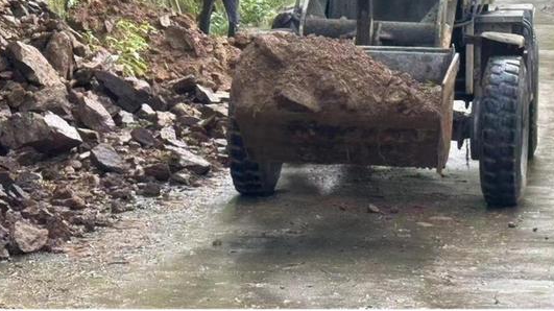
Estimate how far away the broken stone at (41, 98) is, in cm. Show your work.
Opposite edges: (20, 105), (70, 110)
Physical span ~ 34.6 cm
Span in pixels = sqrt((70 - 20)**2 + (110 - 105)**2) = 50 px
Focal length ~ 1190 px
Distance = focal length * physical span / span in pixels = 1190 * 34.6 / 50 = 823.5 cm
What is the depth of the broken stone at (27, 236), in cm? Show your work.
Opposite edges: (10, 236), (49, 236)
Physical span ~ 19.9 cm
Span in pixels = 49 - 10 = 39 px
Distance = focal length * physical span / span in pixels = 1190 * 19.9 / 39 = 607.2 cm
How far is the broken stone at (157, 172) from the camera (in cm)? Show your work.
Opposite edges: (144, 172), (170, 172)
Physical span ~ 17.0 cm
Span in pixels = 170 - 144 = 26 px
Distance = focal length * physical span / span in pixels = 1190 * 17.0 / 26 = 778.1 cm
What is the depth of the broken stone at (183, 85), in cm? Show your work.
Opposite edges: (171, 90), (196, 81)
Physical span ~ 22.1 cm
Span in pixels = sqrt((196 - 171)**2 + (90 - 81)**2) = 27 px
Distance = focal length * physical span / span in pixels = 1190 * 22.1 / 27 = 974.0 cm
